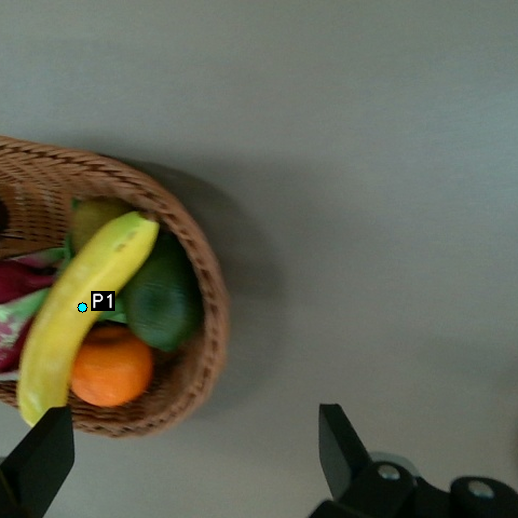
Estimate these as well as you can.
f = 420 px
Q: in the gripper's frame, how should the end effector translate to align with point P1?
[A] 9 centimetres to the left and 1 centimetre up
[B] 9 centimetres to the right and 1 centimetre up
A
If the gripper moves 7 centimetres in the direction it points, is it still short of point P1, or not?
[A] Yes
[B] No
A
